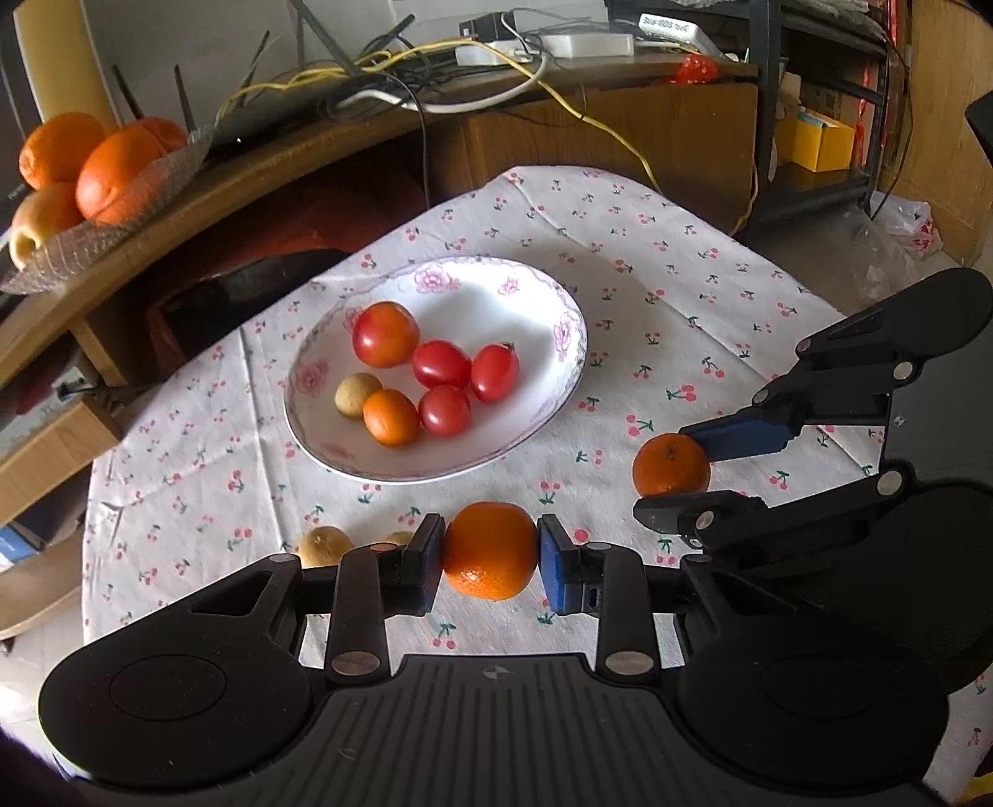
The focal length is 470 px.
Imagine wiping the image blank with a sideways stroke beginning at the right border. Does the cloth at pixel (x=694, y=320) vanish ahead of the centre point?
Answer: yes
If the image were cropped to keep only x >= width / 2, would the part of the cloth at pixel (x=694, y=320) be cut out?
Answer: no
